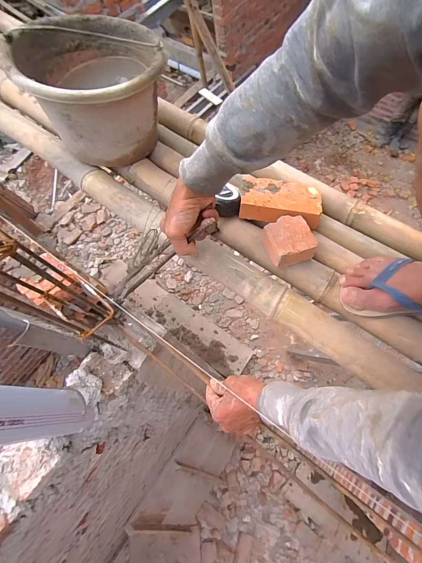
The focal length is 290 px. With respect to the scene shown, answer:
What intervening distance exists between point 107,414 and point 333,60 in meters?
0.72

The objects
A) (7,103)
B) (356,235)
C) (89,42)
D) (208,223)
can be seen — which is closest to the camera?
(208,223)

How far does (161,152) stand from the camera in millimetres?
695

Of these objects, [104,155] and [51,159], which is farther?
[51,159]

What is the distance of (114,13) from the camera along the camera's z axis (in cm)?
177.2

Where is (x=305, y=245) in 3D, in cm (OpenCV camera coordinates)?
(16.9, -6.4, 49.2)

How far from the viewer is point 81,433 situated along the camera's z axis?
0.64 meters

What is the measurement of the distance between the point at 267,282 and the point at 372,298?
17.8cm

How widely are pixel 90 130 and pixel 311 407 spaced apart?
586mm

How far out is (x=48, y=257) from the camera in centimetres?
58.6

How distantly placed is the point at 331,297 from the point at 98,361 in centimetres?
48.5

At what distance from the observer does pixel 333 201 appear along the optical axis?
581 millimetres

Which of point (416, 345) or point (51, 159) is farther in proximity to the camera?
point (51, 159)

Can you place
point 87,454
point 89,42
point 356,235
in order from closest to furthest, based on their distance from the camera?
1. point 356,235
2. point 89,42
3. point 87,454

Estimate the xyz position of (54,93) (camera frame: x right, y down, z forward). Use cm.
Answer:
(-23.7, -29.2, 47.0)

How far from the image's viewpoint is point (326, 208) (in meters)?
0.59

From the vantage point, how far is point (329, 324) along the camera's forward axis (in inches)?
18.57

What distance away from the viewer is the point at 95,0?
1.66 m

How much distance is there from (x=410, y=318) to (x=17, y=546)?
2.939 feet

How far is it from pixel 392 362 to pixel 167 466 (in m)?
2.03

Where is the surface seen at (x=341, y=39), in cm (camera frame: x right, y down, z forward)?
(12.2, -22.6, 24.7)

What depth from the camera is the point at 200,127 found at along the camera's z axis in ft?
2.34

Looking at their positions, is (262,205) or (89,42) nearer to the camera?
(262,205)
